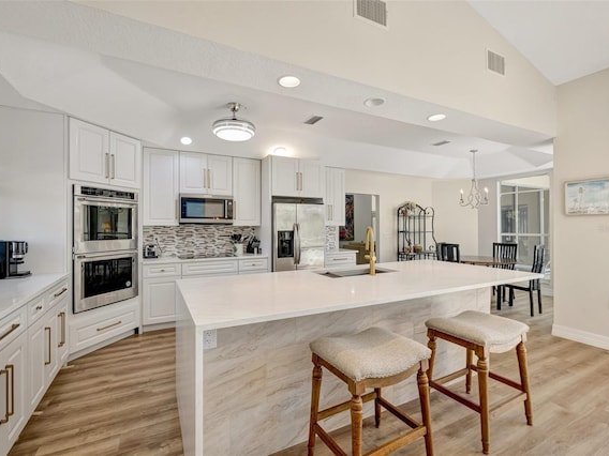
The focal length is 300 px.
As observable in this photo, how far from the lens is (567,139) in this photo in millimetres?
3616

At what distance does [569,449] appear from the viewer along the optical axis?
186 centimetres

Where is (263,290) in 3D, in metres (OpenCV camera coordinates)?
(-0.26, 0.39, 1.88)

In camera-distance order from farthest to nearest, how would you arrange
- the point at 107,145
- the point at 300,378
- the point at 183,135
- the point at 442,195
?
1. the point at 442,195
2. the point at 183,135
3. the point at 107,145
4. the point at 300,378

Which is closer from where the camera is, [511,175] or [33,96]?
[33,96]

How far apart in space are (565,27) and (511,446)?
3564mm

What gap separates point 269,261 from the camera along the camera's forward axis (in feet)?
14.6

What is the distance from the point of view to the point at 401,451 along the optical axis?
5.92 ft

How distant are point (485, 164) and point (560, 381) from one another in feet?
14.1

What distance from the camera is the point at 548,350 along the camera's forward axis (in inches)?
130

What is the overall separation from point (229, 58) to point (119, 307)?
9.69ft

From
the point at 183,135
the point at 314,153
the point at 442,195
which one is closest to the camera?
the point at 183,135

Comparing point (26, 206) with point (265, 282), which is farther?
point (26, 206)

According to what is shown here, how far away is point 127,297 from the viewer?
3.41 m

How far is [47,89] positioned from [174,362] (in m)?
2.65

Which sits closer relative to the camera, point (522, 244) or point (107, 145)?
point (107, 145)

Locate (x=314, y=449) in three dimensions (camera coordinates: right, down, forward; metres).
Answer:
(0.06, 1.33, 1.82)

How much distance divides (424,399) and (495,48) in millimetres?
3181

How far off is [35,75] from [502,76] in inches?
160

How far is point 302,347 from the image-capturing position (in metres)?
1.91

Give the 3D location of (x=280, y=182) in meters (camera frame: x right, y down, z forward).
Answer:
(-0.36, -0.68, 4.49)

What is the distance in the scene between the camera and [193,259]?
13.0 feet

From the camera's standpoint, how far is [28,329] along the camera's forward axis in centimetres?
189
